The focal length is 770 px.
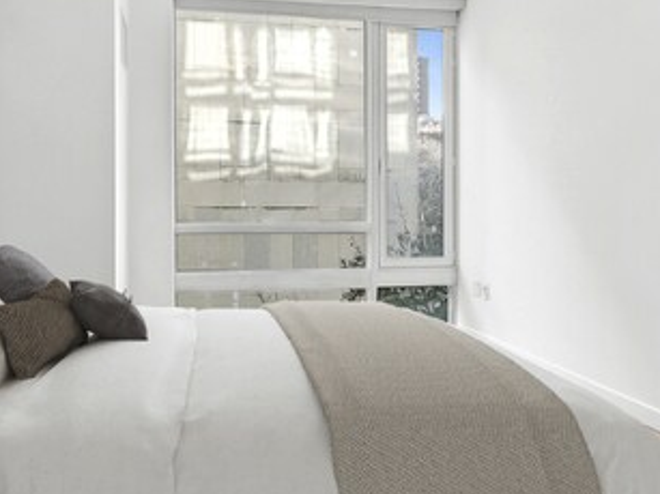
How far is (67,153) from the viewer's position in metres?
3.85

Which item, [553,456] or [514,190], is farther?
[514,190]

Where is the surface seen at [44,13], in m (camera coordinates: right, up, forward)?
(-1.46, 1.19, 3.78)

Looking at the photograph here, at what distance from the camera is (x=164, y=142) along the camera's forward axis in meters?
5.08

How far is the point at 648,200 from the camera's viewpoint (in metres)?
3.71

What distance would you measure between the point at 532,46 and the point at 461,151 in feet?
3.75

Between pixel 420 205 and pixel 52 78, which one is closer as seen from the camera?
pixel 52 78

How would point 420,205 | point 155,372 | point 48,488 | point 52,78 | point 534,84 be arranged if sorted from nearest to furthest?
point 48,488 → point 155,372 → point 52,78 → point 534,84 → point 420,205

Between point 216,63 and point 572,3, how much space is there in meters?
2.41

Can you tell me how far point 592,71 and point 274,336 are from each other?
8.57ft

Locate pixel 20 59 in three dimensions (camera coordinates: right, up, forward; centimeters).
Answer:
(-157, 96, 378)

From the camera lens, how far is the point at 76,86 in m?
3.84

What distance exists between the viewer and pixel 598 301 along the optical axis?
13.4ft

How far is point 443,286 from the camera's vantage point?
5.91 meters

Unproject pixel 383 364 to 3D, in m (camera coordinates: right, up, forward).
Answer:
(0.13, -0.29, 1.96)

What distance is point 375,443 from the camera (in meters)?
1.59

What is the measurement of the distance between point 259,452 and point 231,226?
3.98 meters

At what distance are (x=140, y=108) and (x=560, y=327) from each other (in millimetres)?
2961

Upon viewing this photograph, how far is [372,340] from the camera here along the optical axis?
2.24 m

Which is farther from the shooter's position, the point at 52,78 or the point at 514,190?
the point at 514,190

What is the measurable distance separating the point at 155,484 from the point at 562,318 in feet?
11.2

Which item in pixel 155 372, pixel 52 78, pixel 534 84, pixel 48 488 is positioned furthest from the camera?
pixel 534 84

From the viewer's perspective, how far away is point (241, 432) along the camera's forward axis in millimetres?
1584
